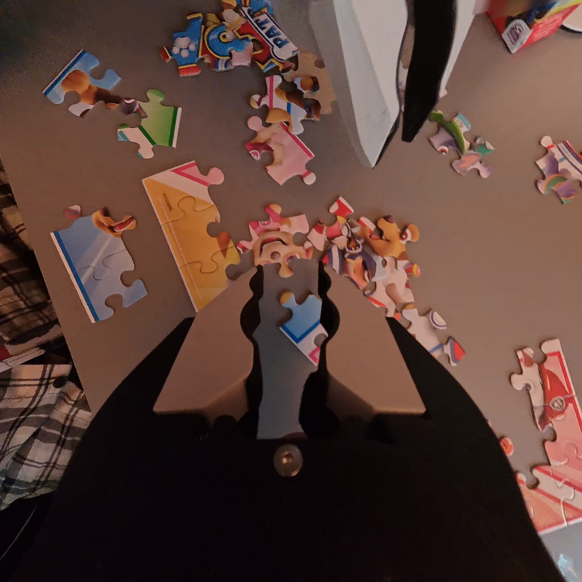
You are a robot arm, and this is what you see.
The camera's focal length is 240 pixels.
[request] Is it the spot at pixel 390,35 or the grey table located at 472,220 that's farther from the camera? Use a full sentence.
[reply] For the spot at pixel 390,35 versus the grey table located at 472,220, the deeper object is the grey table located at 472,220.
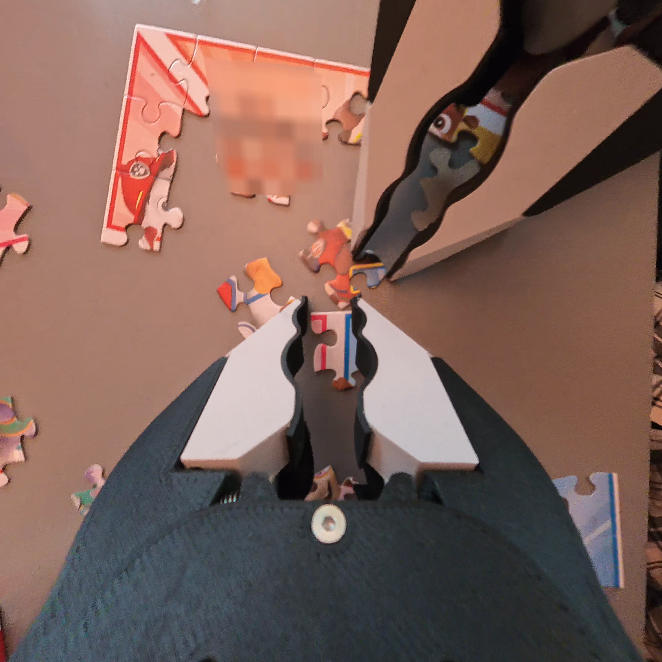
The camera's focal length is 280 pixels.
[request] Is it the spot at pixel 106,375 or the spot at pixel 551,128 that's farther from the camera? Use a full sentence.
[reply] For the spot at pixel 106,375 versus the spot at pixel 551,128, the deeper object is the spot at pixel 106,375.
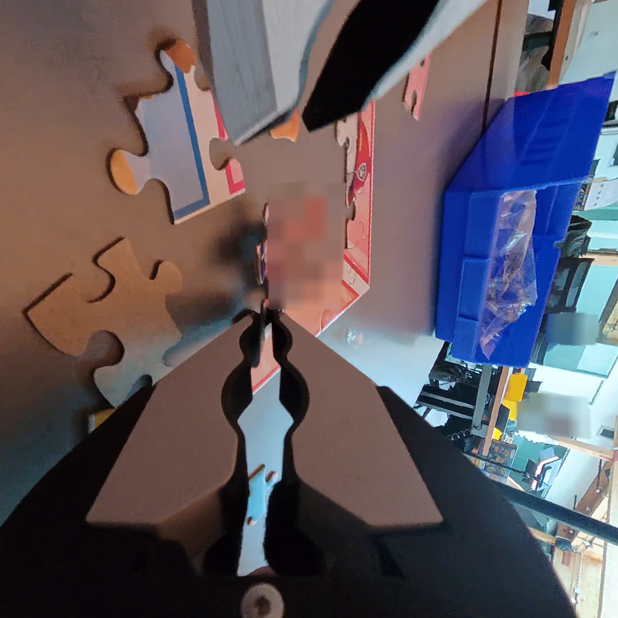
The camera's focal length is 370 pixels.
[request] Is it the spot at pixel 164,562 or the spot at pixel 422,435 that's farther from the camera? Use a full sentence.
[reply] For the spot at pixel 164,562 versus the spot at pixel 422,435, the deeper object is the spot at pixel 422,435.
